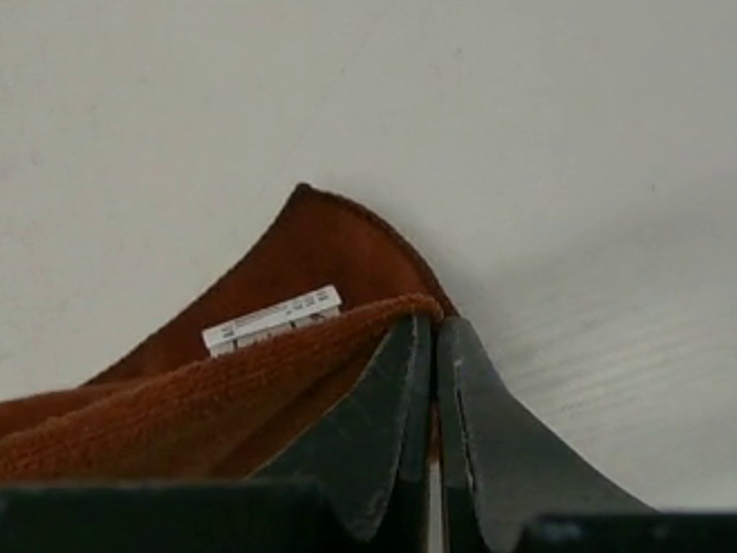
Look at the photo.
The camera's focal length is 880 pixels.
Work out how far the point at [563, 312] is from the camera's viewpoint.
31.6 cm
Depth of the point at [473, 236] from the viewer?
33.2 cm
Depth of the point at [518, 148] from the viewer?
33.8 cm
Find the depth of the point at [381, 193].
34.6 cm
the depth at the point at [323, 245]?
32.9 cm
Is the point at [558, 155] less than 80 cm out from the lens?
yes
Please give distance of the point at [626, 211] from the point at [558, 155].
3.4 cm
